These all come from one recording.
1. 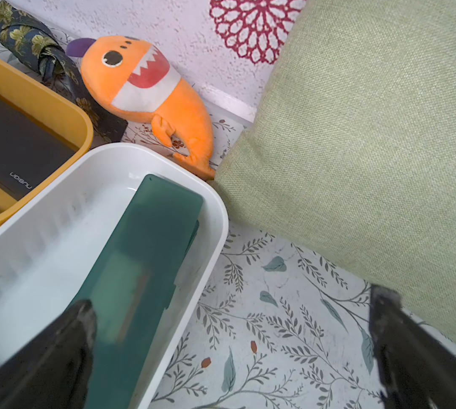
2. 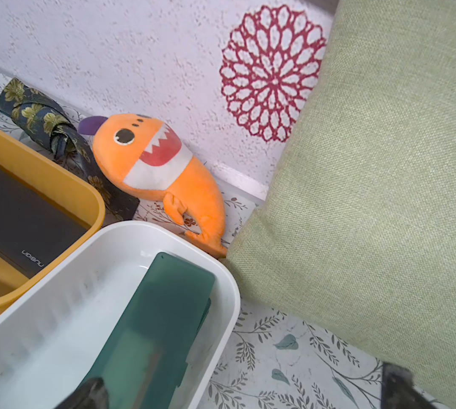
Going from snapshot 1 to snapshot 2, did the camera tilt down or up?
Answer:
Up
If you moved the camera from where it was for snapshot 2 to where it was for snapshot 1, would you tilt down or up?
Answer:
Down
